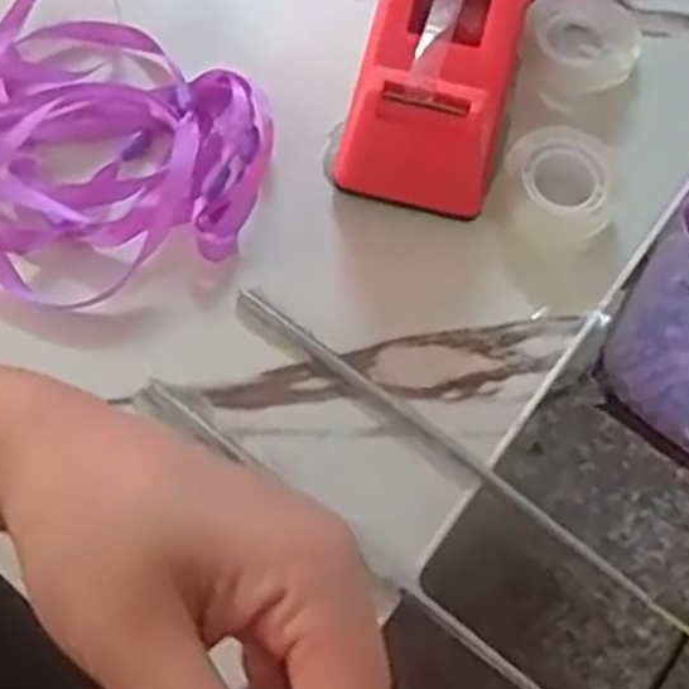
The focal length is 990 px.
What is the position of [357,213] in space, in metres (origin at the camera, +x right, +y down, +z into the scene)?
(0.005, -0.054, 0.407)

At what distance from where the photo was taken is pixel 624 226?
0.40 meters

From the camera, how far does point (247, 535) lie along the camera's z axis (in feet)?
0.72

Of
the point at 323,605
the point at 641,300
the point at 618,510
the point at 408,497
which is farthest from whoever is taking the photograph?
the point at 618,510

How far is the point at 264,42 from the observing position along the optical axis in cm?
43.0

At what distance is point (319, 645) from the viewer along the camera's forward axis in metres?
0.21

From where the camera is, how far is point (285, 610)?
0.709ft

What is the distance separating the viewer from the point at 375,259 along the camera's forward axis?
0.40 metres

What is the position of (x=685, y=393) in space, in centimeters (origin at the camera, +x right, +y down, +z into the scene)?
(26.3, 3.6, 77.7)

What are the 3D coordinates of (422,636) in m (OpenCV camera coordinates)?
(0.078, 0.293, 1.047)

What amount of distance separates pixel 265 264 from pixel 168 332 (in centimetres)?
4.6

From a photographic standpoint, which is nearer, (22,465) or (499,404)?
(22,465)

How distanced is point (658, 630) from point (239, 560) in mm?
968

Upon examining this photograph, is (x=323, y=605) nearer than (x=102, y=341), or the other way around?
(x=323, y=605)

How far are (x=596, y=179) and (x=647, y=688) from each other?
811 mm

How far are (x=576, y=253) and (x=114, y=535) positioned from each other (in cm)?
23.9

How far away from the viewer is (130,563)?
0.22m

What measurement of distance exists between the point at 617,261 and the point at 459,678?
73.1cm

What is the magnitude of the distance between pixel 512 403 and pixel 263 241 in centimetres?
11.5

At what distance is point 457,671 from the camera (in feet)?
3.40

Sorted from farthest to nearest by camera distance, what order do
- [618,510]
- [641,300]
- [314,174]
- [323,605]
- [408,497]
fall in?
[618,510] → [641,300] → [314,174] → [408,497] → [323,605]

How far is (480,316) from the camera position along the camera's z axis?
1.286 feet
